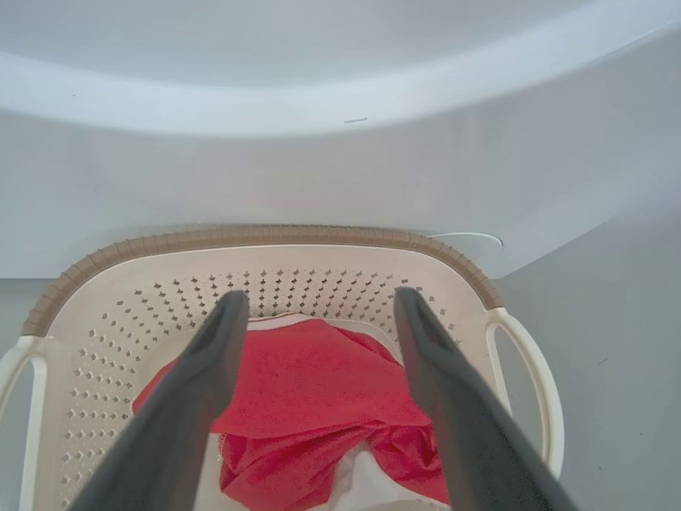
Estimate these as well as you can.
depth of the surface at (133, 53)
15.0 cm
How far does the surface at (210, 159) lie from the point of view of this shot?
19.3 cm
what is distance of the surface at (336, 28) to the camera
15.3 cm
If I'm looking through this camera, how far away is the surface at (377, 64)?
16.7 cm
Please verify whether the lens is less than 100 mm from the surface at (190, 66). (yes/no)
No
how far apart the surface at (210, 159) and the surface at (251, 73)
5.0 cm
